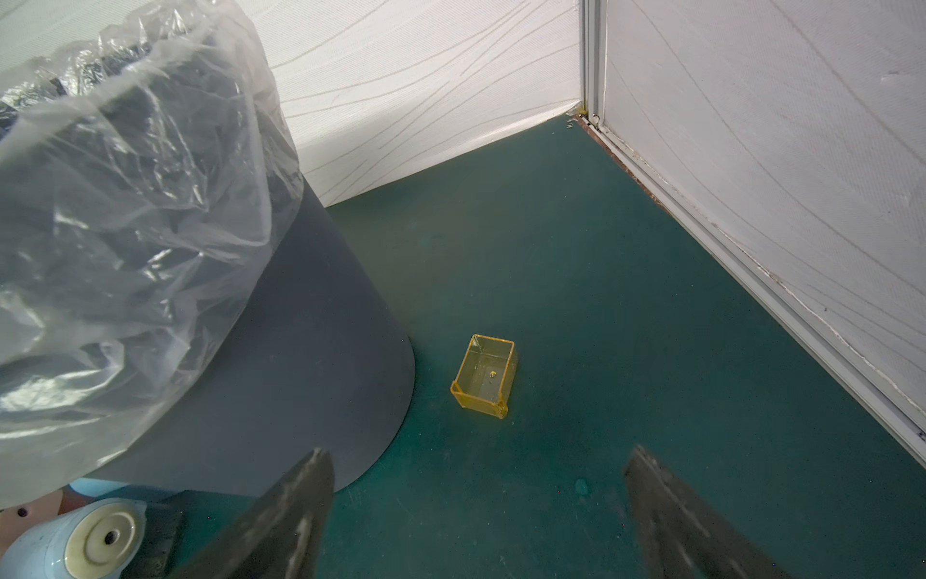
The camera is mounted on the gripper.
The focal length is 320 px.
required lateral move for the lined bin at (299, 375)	Left
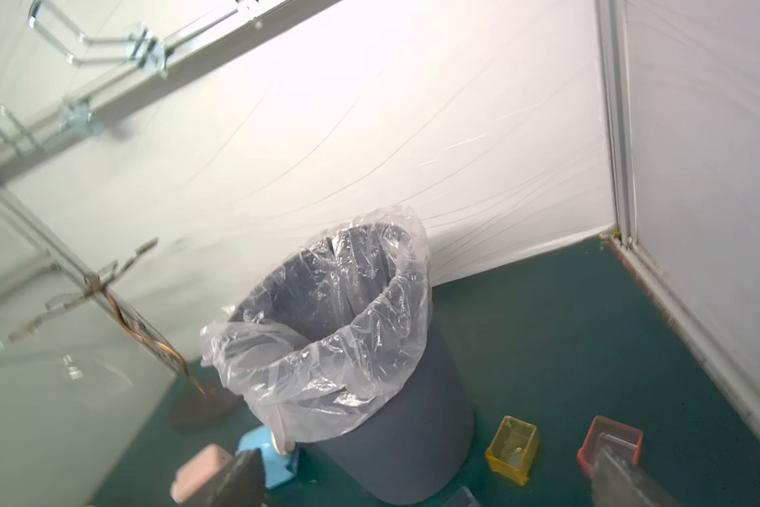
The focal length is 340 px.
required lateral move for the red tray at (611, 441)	Right
